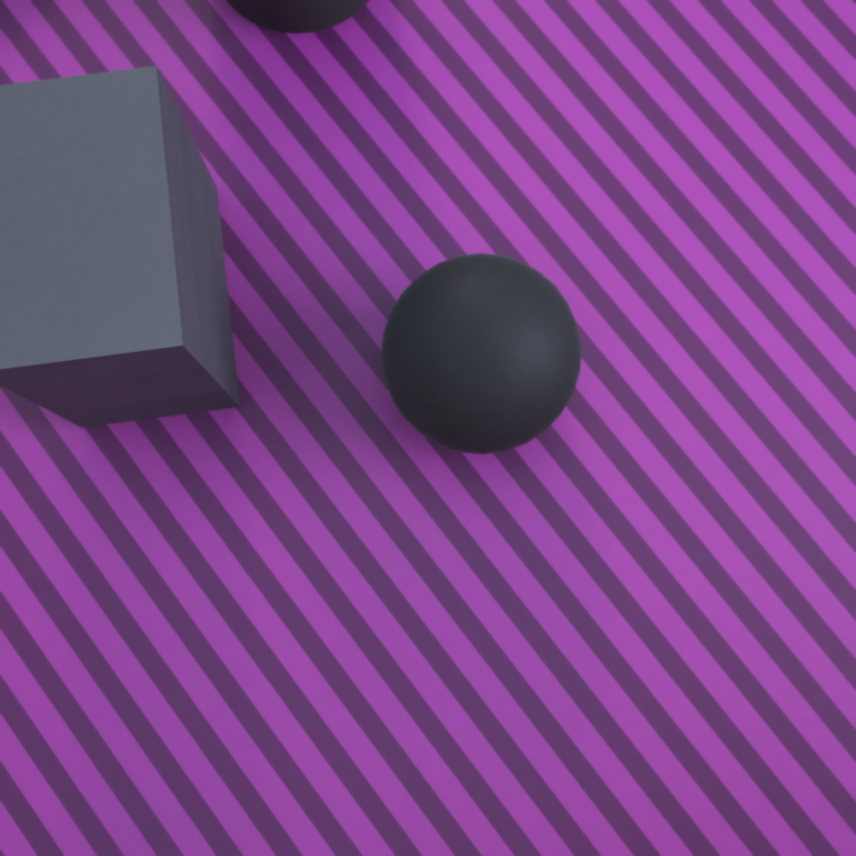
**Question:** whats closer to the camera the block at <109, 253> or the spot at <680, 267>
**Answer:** the block at <109, 253>

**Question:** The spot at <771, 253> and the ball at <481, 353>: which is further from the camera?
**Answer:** the spot at <771, 253>

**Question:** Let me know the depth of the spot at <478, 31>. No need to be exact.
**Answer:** 255 mm

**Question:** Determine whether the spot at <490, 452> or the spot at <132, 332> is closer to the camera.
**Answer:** the spot at <132, 332>

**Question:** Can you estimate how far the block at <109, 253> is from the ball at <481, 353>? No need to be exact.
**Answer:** 72 mm

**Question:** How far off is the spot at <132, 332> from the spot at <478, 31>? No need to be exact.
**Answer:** 128 mm

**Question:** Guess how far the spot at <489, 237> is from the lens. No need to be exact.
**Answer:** 246 mm

